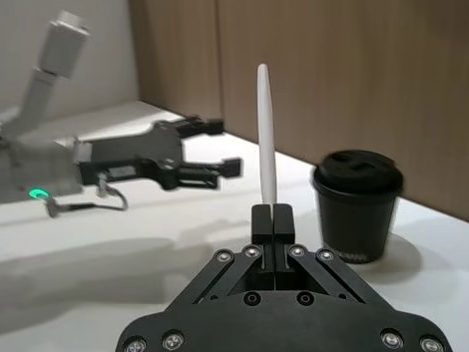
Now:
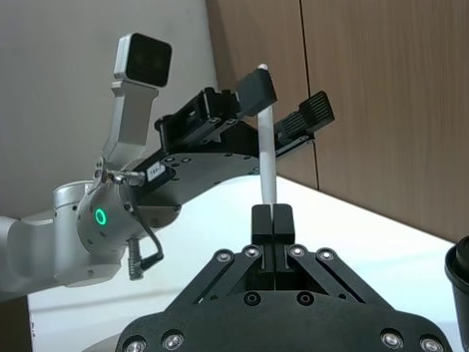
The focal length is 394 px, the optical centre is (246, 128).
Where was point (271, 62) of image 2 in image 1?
out of view
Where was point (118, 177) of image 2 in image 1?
moved
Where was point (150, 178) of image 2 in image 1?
moved
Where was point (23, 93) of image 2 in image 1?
out of view
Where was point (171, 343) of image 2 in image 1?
on the gripper
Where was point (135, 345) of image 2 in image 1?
on the gripper
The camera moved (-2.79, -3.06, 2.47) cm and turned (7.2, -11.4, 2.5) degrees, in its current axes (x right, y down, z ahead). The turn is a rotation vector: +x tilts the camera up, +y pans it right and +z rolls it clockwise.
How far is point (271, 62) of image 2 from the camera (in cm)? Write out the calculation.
Match in image 1: out of view, so can't triangulate
Depth by eye ~ 80.9 cm
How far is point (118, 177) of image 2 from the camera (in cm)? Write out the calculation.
Match in image 1: it moved, so can't triangulate
Depth by eye ~ 28.9 cm
